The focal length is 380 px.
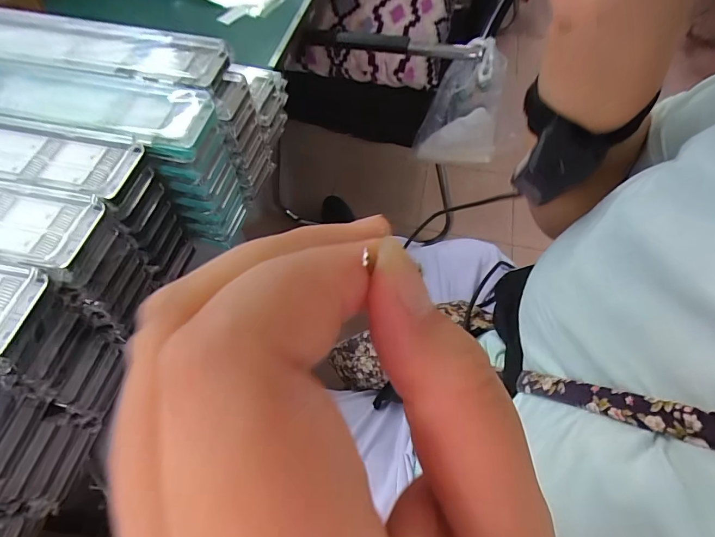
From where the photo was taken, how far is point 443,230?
113.3 centimetres

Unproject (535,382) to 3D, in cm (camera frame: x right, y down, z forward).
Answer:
(11.4, 7.3, 24.5)

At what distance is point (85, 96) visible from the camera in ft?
1.053

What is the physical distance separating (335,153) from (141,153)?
0.700 m

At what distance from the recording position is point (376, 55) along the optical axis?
66.8 cm

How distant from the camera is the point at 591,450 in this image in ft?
0.544

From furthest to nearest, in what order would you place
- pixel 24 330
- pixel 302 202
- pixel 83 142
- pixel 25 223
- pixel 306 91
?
pixel 302 202, pixel 306 91, pixel 83 142, pixel 25 223, pixel 24 330

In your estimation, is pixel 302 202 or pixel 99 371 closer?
pixel 99 371

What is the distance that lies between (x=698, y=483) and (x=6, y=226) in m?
0.392

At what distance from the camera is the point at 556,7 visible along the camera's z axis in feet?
0.620

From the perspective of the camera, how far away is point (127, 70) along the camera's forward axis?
328 mm

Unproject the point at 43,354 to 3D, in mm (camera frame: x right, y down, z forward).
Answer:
(-209, 57, 255)

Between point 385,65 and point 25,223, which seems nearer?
point 25,223

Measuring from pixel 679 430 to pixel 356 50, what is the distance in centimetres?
67.9

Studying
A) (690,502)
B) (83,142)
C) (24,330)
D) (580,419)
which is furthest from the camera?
(83,142)

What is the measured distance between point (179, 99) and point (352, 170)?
28.50 inches

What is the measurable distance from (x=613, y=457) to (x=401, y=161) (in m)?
0.914

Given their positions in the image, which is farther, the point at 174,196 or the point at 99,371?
the point at 174,196

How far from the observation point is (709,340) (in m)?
0.149

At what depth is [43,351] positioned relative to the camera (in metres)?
0.255

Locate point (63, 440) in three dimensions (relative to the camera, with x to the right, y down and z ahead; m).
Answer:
(-0.219, 0.128, 0.285)

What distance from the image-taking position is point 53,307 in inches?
10.00

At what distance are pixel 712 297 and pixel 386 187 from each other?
961mm
